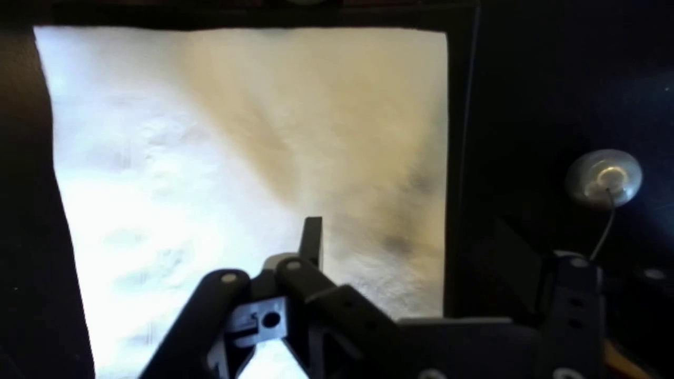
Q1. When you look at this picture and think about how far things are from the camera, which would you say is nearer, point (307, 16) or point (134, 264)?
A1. Point (134, 264).

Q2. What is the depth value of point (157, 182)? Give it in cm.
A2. 16.7 centimeters.

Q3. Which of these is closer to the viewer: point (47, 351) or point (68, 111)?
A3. Point (68, 111).

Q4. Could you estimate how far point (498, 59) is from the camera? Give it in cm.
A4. 24.3 centimeters.

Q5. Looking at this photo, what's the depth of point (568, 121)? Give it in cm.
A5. 25.2 centimeters.

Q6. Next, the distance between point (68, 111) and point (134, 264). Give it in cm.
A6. 7.0 centimeters.

